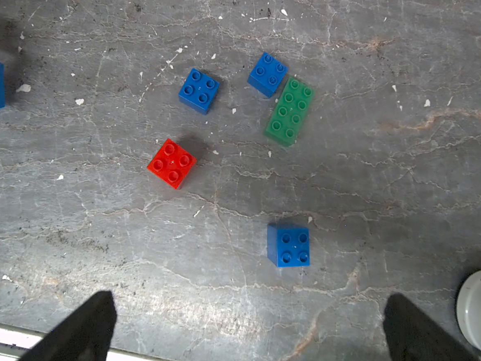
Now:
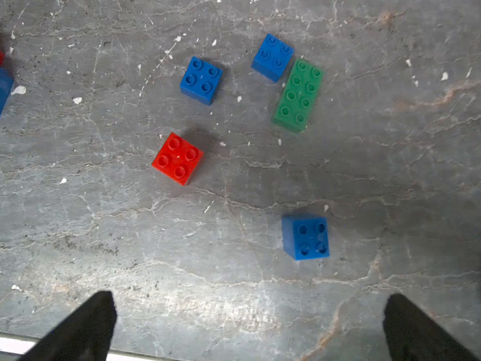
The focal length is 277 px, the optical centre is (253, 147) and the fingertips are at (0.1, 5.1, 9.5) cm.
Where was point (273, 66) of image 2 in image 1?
[267, 82]
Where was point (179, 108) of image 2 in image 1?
[176, 115]
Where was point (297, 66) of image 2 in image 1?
[290, 84]
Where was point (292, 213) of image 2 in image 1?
[277, 222]
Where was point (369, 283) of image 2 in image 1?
[346, 294]
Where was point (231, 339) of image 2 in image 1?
[212, 340]
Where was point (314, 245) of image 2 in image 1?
[296, 254]
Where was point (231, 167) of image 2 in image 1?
[222, 175]
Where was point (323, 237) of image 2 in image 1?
[305, 247]
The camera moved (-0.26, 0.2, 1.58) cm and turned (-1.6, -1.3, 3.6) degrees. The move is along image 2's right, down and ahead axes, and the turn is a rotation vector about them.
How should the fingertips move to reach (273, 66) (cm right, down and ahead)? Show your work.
Same point in image 1: (267, 82)
Lens distortion: small
Corrected for the turn = (267, 82) rotated by (1.6, 1.3, -3.6) degrees = (269, 73)
Shift in y = 73 - 66 = 7 px, too small to triangulate
Estimated depth ≈ 27.7 cm
Right of the camera ≈ 2.0 cm
Down from the camera ≈ -7.6 cm
Offset = (right, down, depth) - fingertips = (2.0, -7.6, 27.7) - (0.1, 5.1, 9.5) = (1.9, -12.7, 18.2) cm
Between the fingers? no
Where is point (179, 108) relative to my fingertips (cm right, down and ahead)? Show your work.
Same point in image 1: (176, 115)
Lens distortion: small
Corrected for the turn = (176, 115) rotated by (1.6, 1.3, -3.6) degrees = (180, 112)
Shift in y = 112 - 108 = 4 px, too small to triangulate
Estimated depth ≈ 27.9 cm
Right of the camera ≈ -7.4 cm
Down from the camera ≈ -3.7 cm
Offset = (right, down, depth) - fingertips = (-7.4, -3.7, 27.9) - (0.1, 5.1, 9.5) = (-7.5, -8.8, 18.4) cm
Between the fingers? no
